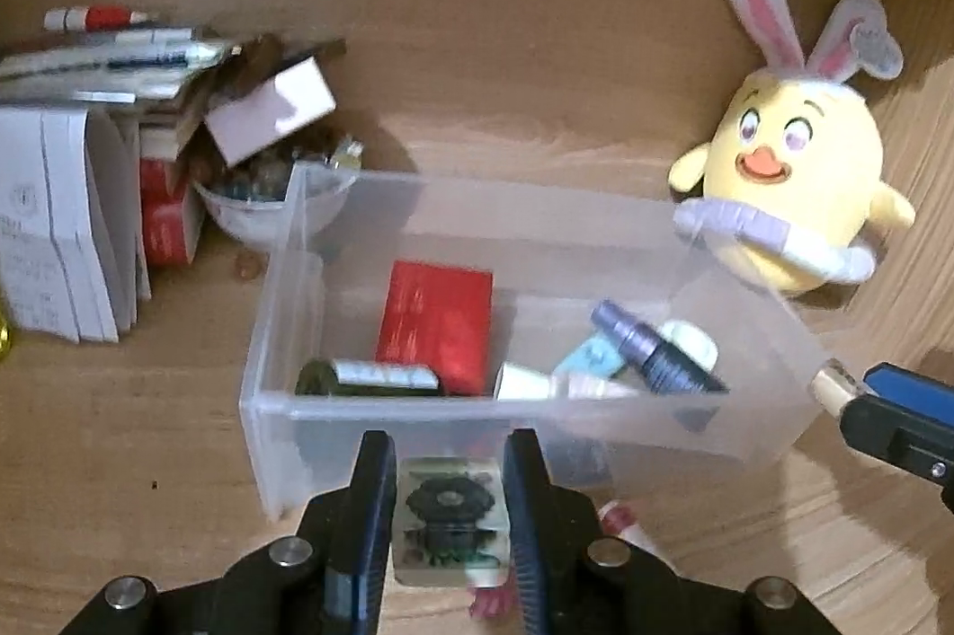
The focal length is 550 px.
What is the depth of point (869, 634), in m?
0.182
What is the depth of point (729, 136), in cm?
38.4
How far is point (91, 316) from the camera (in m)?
0.246
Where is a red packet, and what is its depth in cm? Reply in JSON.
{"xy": [440, 309], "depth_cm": 28.5}
